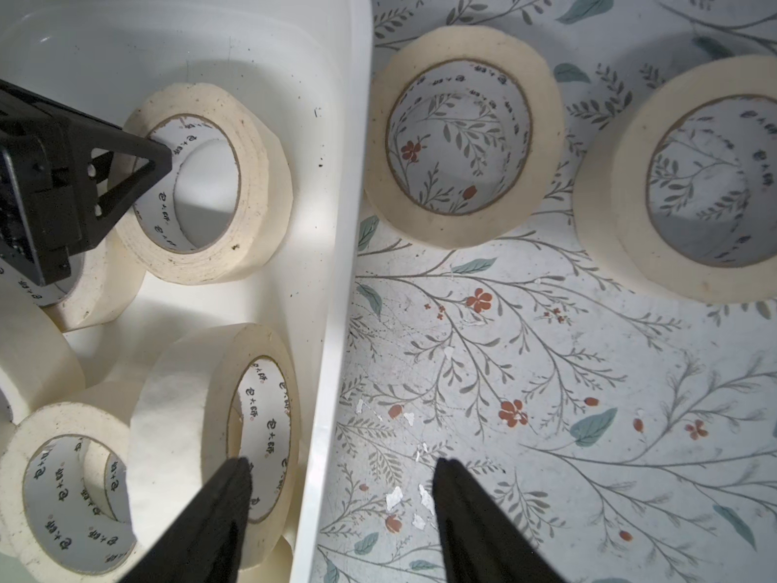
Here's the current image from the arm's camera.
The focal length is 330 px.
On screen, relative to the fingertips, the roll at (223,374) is higher.
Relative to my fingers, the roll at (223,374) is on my left.
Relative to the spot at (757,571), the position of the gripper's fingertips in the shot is higher.
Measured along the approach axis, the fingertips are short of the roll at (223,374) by 59 millimeters.
